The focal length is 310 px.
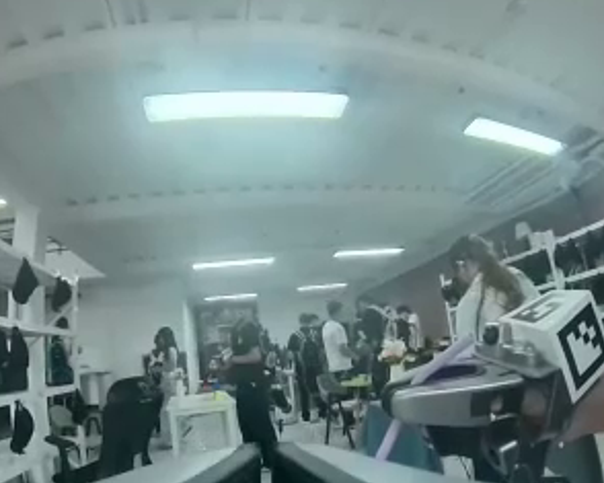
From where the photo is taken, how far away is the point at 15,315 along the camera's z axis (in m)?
1.915

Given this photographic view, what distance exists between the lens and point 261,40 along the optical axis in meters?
1.707

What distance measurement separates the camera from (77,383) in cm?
183.4

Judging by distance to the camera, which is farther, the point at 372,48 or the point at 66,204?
the point at 66,204

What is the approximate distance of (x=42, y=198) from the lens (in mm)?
2414

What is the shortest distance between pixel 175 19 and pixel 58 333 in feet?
7.067

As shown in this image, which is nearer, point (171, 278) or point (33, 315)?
point (33, 315)

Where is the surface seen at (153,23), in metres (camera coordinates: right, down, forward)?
(-0.752, -1.224, 1.443)

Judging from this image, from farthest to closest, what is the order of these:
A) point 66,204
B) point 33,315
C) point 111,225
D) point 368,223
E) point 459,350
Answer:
point 368,223
point 111,225
point 66,204
point 33,315
point 459,350

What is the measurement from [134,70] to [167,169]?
1154 mm

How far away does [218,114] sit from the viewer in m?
1.762

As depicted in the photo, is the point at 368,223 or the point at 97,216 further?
the point at 368,223

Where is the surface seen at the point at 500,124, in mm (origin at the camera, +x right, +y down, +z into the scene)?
(1494, -913, 2190)

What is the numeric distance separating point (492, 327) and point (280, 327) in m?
4.981

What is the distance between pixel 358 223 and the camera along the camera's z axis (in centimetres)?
451.4

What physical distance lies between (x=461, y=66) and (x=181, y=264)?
4327 mm

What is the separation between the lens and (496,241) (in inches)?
164.36

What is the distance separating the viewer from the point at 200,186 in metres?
3.127

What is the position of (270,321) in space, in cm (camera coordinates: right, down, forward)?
(-51.4, 132.4, 499.4)

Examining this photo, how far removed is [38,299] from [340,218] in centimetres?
364.5

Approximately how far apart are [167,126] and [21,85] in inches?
41.89

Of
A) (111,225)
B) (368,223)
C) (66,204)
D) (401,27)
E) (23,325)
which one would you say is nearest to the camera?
(23,325)

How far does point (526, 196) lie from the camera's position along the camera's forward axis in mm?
3853
